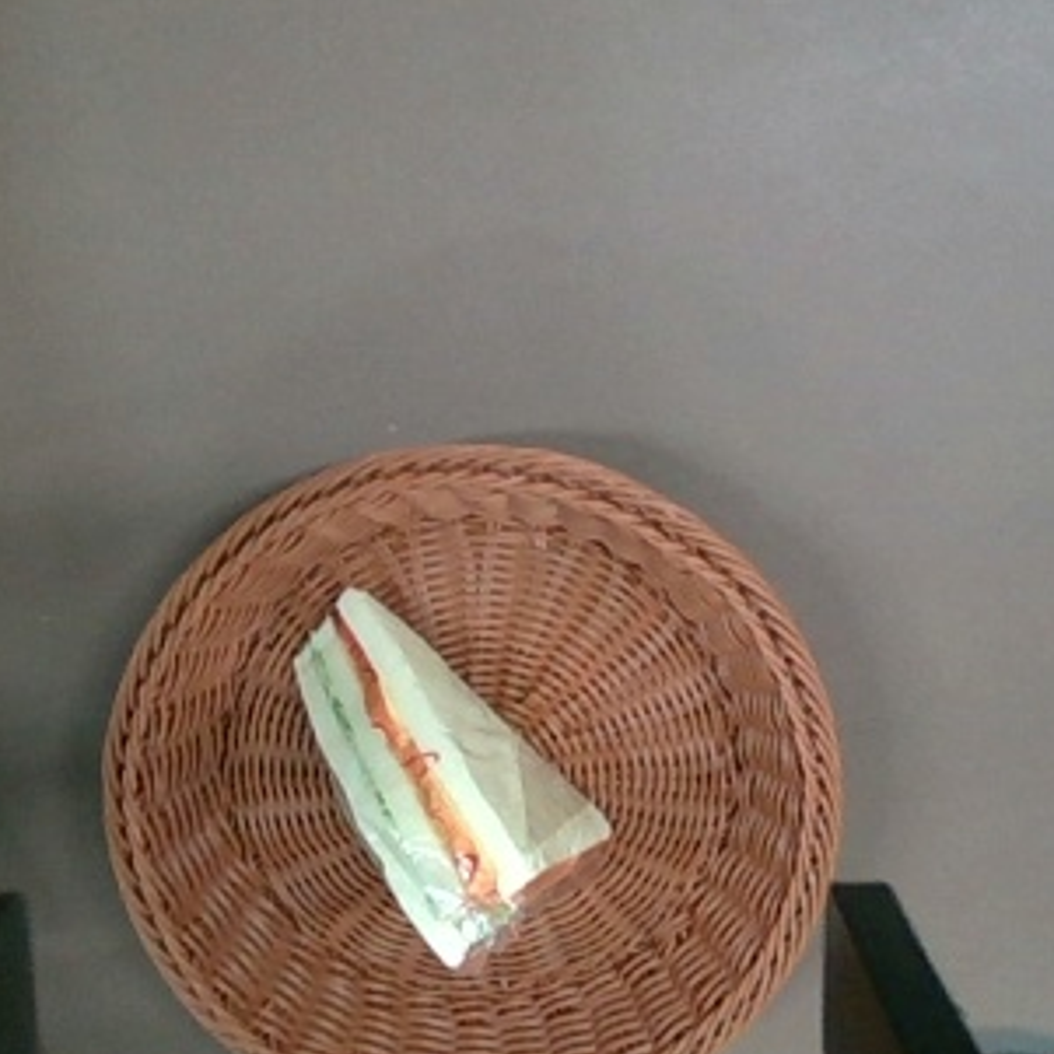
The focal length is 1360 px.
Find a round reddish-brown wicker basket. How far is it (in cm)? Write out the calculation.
Location: (614, 628)
Edges: (106, 789), (838, 789)
Size in the image = 838 - 106 = 732 px
Real size ~ 29.0 cm
Depth = focal length * real size / size in the image = 1360 * 29.0 / 732 = 53.9 cm
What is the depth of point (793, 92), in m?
0.549
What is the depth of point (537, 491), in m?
0.520
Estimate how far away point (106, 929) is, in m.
0.604
